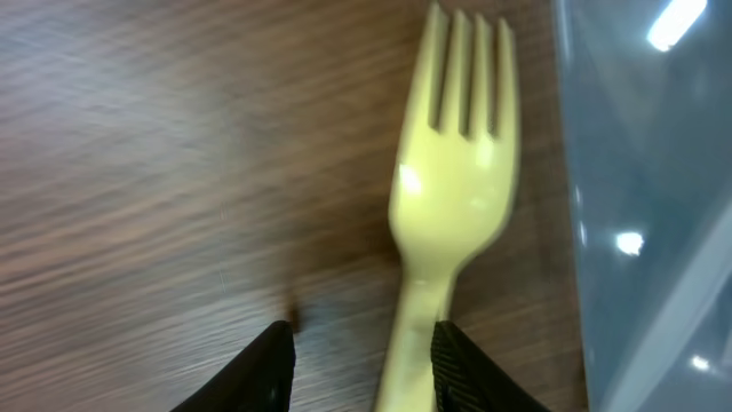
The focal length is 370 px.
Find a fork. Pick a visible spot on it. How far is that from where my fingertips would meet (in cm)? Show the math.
Where the fingertips would meet: at (362, 338), depth: about 9.5 cm
Fork: at (455, 172), depth: about 7.8 cm
Ahead = object depth - fingertip depth = 7.8 - 9.5 = -1.7 cm
Right of the fingertips: about 2.0 cm
Down from the fingertips: about -4.1 cm
Distance = sqrt(ahead^2 + right^2 + down^2) = sqrt((-1.7)^2 + 2.0^2 + (-4.1)^2) = 4.9 cm
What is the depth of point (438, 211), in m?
0.081
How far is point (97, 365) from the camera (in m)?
0.100
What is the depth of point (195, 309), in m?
0.096
